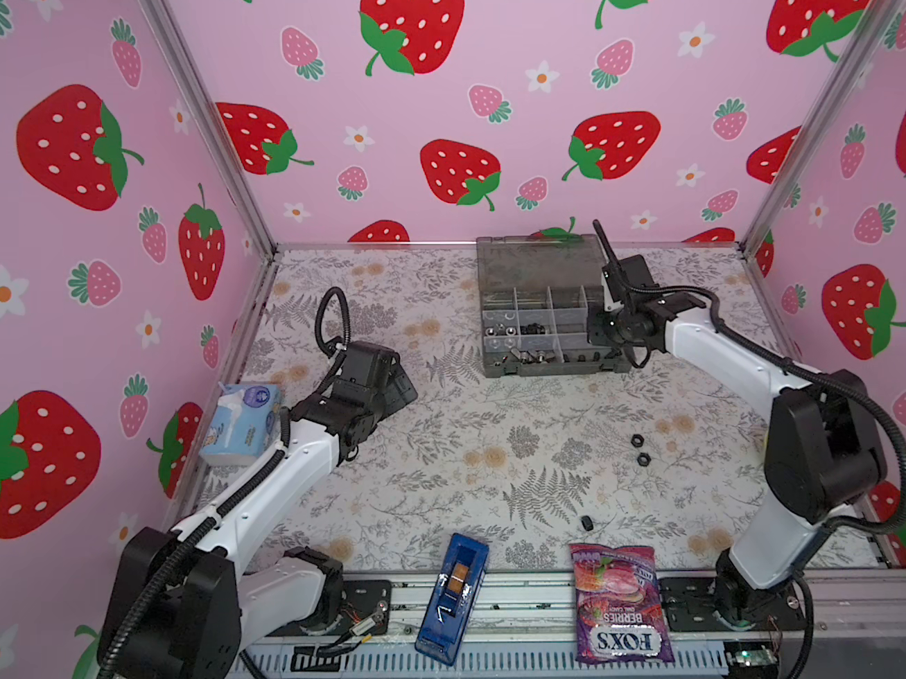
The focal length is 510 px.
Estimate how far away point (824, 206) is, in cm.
101.7
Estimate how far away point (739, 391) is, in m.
0.56
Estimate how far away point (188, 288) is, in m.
0.96
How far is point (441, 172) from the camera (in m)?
1.11
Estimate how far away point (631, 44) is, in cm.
90.7
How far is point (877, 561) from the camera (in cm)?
81.6
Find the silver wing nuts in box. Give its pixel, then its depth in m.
(526, 358), 1.020 m
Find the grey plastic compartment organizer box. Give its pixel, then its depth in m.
(516, 276), 1.170 m
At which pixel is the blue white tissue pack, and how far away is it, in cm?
(238, 427), 86.7 cm
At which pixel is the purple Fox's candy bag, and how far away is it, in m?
(617, 603), 0.735 m
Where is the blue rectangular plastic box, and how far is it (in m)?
(459, 577), 0.716 m
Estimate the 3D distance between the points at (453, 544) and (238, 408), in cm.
44.1
